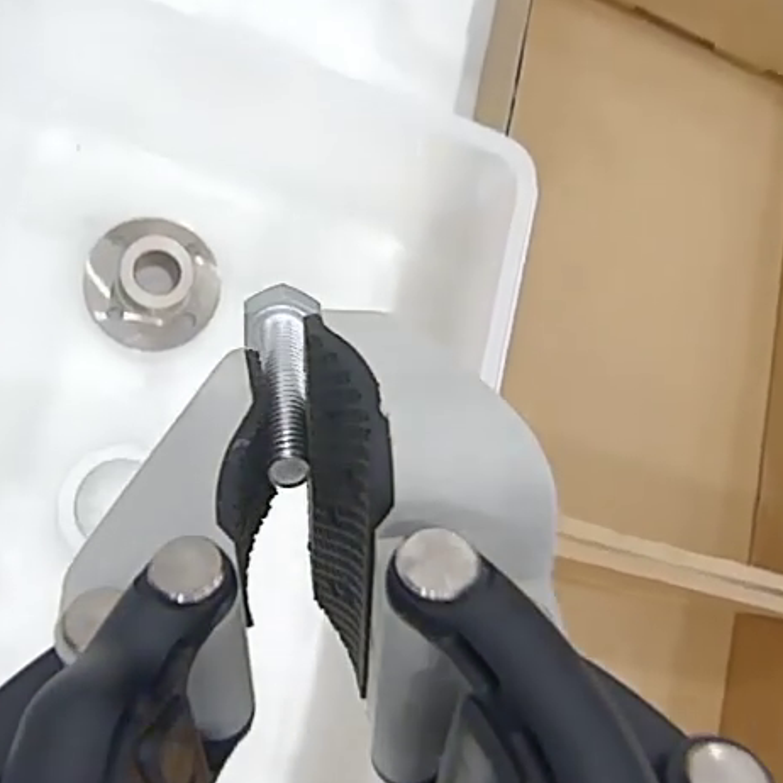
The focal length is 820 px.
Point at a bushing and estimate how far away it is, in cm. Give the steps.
Location: (144, 278)
Opposite edges: (82, 284), (219, 284)
Size in pixels = 219 − 82 = 137 px
Actual size ≈ 5.5 cm
Depth = focal length × actual size ÷ size in pixels = 820 × 5.5 ÷ 137 = 32.9 cm
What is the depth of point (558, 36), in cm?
42.9
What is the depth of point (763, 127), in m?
0.468
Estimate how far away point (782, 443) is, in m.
0.428
